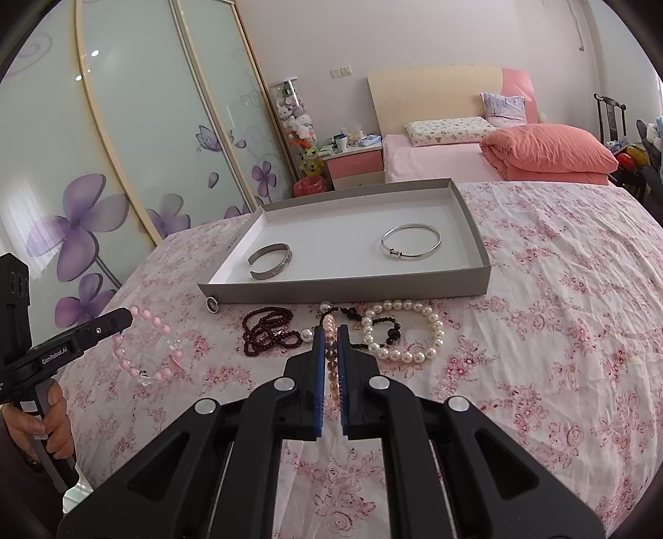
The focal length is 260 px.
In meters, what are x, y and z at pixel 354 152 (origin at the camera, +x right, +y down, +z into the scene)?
(0.176, -0.888, 1.802)

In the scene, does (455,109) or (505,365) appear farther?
(455,109)

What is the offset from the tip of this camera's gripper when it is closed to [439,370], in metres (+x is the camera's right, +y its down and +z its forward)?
(0.080, 0.040, 0.040)

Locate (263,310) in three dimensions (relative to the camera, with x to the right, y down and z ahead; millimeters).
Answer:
(-74, 46, 272)

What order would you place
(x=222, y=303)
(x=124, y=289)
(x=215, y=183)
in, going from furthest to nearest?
(x=215, y=183) > (x=124, y=289) > (x=222, y=303)

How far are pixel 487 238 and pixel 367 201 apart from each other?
0.634 ft

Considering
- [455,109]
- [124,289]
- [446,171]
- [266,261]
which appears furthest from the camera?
[455,109]

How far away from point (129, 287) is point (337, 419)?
21.72 inches

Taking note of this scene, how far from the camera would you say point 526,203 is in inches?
11.34

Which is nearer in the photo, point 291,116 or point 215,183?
point 215,183

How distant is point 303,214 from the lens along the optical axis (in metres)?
0.42

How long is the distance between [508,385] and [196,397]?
0.27 meters

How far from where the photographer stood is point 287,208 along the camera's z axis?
0.43 m

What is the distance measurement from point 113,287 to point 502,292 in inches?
42.38

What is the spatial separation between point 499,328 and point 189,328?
33.9 centimetres

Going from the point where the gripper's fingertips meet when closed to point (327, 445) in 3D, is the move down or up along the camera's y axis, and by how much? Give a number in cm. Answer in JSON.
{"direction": "down", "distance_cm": 8.6}

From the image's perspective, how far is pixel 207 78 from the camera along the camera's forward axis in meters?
1.15

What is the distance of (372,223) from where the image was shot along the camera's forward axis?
1.142 ft

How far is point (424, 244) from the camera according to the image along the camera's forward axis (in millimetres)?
284

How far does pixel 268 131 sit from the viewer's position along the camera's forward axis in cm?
190.3

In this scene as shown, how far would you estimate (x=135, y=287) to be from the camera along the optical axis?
17.17 inches

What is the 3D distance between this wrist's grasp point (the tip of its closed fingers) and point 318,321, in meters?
0.12

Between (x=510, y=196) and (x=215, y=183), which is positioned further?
(x=215, y=183)

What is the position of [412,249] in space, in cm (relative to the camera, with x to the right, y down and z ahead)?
(9.4, -2.3, 28.3)

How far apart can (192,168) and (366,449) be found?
4.736 ft

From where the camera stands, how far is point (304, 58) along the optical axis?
5.307 feet

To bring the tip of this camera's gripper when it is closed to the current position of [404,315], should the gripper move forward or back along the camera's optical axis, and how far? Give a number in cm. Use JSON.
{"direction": "forward", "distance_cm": 9.0}
